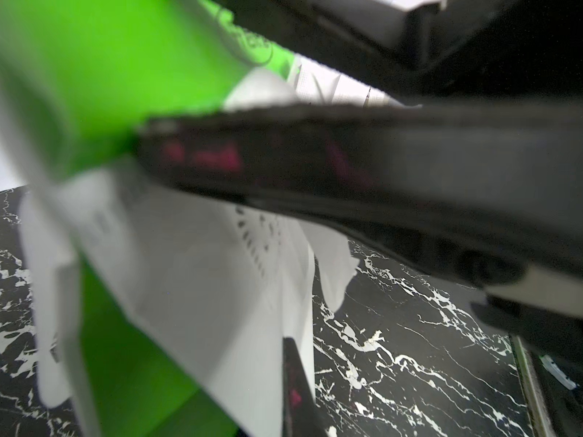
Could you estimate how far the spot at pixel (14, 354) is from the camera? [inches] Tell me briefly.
Depth: 7.8 in.
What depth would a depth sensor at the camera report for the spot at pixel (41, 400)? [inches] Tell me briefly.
7.2 in, roughly.
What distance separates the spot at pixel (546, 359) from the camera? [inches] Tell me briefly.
Approximately 13.2 in.
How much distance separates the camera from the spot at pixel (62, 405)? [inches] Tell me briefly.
Looks like 7.3 in.
